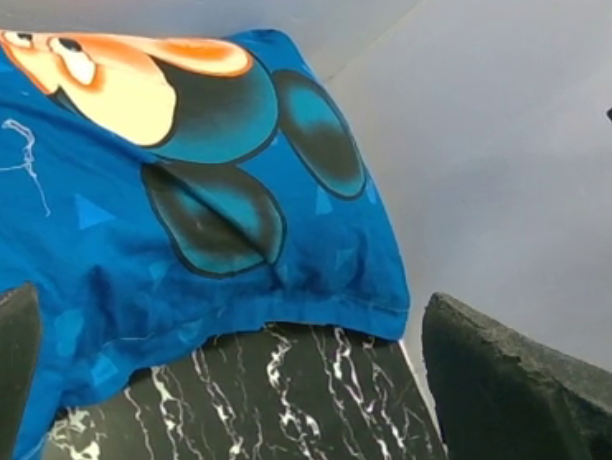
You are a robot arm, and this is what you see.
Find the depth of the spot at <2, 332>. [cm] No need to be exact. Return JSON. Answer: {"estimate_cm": 12}
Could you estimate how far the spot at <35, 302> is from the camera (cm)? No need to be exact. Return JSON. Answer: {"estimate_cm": 14}
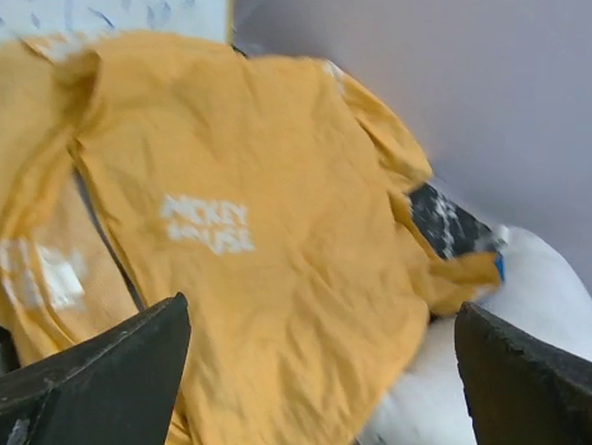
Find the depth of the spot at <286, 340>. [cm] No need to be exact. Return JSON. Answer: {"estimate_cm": 44}
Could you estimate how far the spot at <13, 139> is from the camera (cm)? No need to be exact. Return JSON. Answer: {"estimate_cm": 36}
